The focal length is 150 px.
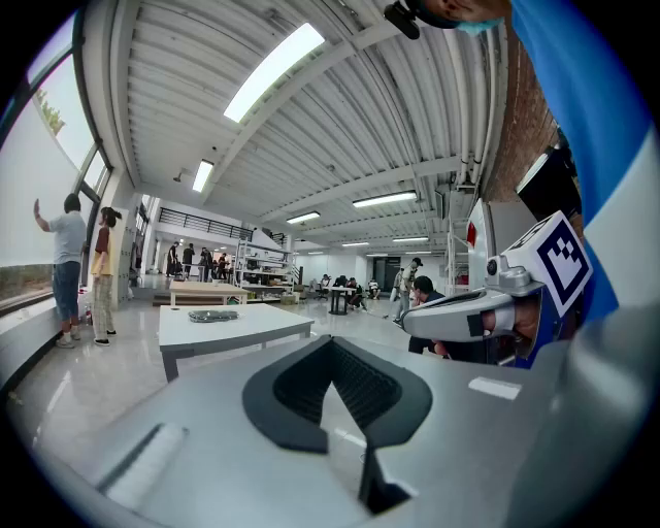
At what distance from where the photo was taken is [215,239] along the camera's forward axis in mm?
4725

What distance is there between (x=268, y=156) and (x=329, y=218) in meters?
2.849

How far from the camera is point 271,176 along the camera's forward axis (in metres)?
2.790

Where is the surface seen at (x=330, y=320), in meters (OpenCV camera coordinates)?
(0.089, 1.540, 3.810)

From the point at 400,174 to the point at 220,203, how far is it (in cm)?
473.6

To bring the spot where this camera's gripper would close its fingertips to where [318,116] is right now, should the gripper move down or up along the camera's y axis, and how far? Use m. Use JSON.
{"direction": "up", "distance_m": 1.801}

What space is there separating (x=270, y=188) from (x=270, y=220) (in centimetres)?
166.0

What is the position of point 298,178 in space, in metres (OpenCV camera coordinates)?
(-0.566, -1.622, 2.851)

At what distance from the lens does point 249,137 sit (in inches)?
62.24

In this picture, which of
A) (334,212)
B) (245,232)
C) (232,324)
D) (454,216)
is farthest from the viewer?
(245,232)

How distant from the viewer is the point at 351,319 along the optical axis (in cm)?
402.1

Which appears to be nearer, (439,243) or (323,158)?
(323,158)

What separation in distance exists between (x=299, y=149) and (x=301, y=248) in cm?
399.0

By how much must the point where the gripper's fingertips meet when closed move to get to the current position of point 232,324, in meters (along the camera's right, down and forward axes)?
(-0.495, 0.279, 0.585)

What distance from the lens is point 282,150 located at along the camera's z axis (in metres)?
2.063

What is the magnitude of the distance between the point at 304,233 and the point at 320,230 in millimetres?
570

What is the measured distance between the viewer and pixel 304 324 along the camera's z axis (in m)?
0.895

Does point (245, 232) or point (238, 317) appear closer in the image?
point (238, 317)

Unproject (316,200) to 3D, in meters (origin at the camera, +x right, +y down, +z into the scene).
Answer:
(-0.253, -1.384, 3.445)

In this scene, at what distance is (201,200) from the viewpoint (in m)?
3.401

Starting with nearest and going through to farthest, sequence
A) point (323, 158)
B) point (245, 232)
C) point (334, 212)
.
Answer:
point (323, 158), point (334, 212), point (245, 232)

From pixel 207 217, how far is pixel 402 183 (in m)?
5.971

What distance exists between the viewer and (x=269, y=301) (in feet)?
16.658

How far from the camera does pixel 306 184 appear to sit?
3.024m

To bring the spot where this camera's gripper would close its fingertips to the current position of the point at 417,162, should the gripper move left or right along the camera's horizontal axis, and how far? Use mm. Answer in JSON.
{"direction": "right", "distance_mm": 1409}

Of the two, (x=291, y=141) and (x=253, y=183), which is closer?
(x=291, y=141)

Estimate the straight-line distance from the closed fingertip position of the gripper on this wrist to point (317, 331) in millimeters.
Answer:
3156
